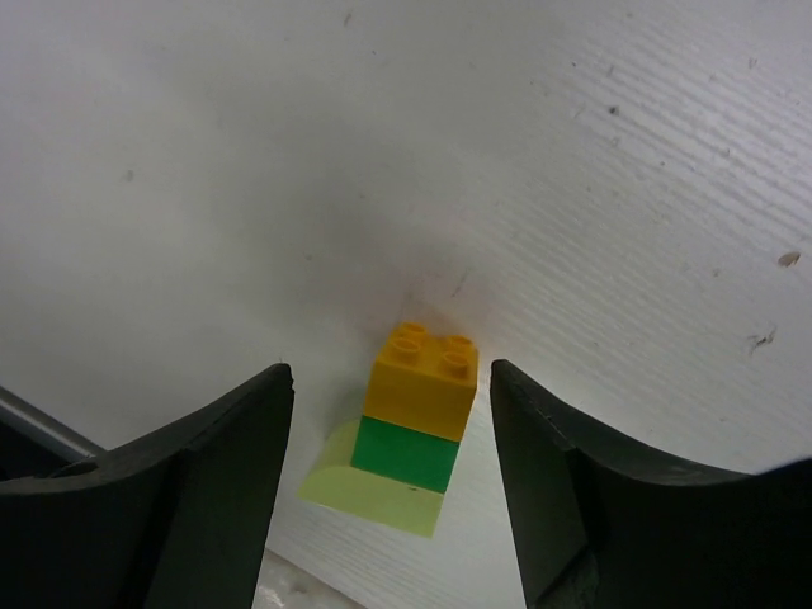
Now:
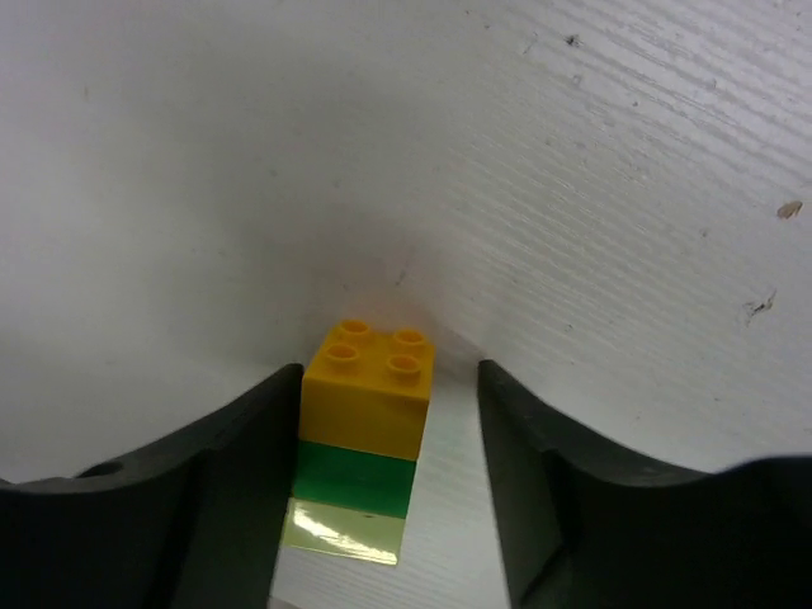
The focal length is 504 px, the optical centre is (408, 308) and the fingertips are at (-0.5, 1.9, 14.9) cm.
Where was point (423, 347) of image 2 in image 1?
[471, 348]
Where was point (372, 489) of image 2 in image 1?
[418, 464]
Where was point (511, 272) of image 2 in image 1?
[550, 293]
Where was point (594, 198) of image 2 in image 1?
[624, 237]
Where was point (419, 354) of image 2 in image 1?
[468, 353]
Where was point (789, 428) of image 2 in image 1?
[786, 451]
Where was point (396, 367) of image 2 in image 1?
[449, 360]
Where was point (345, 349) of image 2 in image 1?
[408, 343]
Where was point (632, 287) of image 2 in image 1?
[652, 314]
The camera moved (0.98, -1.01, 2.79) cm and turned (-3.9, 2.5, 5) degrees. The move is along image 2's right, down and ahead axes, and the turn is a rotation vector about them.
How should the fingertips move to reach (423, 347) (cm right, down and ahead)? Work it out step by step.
Match in image 1: (471, 348)
Lens distortion: small
With the camera's turn undone = (471, 348) rotated by (3.9, -2.5, -5) degrees = (450, 309)
Disparity in y = 309 - 347 = -38 px
Pixels from centre = 309 - 308 = 1 px
Depth = (focal length × move down - pixels from centre × move ahead) / disparity = (504 × (-1.01) - 1 × 2.79) / (-38) = (-509.04 - 2.79) / (-38) = -511.83 / (-38) = 13.5 cm
Right of the camera = (x - centre x) × depth / focal length = (423 - 408) × 13.5 / 504 = 0.4 cm
Down from the camera = (y - centre y) × depth / focal length = (347 - 308) × 13.5 / 504 = 1.0 cm
From the fingertips = (right, down, depth) - fingertips = (0.4, 1.0, 13.5) - (-0.5, 1.9, 14.9) = (0.9, -0.9, -1.4) cm
Is that point where the fingertips would close? maybe
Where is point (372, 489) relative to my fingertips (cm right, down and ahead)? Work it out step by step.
Match in image 1: (418, 464)
Lens distortion: small
With the camera's turn undone = (418, 464) rotated by (3.9, -2.5, -5) degrees = (408, 427)
Disparity in y = 427 - 489 = -62 px
Pixels from centre = 427 - 308 = 119 px
Depth = (focal length × move down - pixels from centre × move ahead) / disparity = (504 × (-1.01) - 119 × 2.79) / (-62) = (-509.04 - 332.01) / (-62) = -841.05 / (-62) = 13.6 cm
Right of the camera = (x - centre x) × depth / focal length = (372 - 408) × 13.6 / 504 = -1.0 cm
Down from the camera = (y - centre y) × depth / focal length = (489 - 308) × 13.6 / 504 = 4.9 cm
From the fingertips = (right, down, depth) - fingertips = (-1.0, 4.9, 13.6) - (-0.5, 1.9, 14.9) = (-0.5, 3.0, -1.3) cm
Is that point where the fingertips would close? maybe
